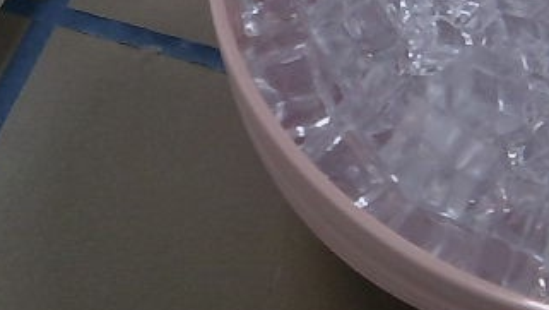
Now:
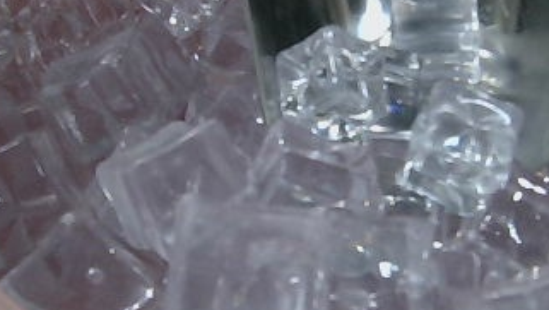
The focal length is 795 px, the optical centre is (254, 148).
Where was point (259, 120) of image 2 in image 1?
moved
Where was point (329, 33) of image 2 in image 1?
moved
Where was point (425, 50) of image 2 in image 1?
moved
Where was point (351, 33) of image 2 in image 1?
moved
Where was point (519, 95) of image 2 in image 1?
moved
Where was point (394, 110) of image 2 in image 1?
moved
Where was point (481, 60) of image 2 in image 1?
moved
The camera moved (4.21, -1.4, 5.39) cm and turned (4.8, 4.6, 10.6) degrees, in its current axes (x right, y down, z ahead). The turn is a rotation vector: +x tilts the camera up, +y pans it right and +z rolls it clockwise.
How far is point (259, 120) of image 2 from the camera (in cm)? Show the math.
Same point in image 1: it moved, so can't triangulate
Depth ≈ 19.7 cm
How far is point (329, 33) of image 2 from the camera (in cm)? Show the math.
Same point in image 1: it moved, so can't triangulate
Depth ≈ 19.3 cm
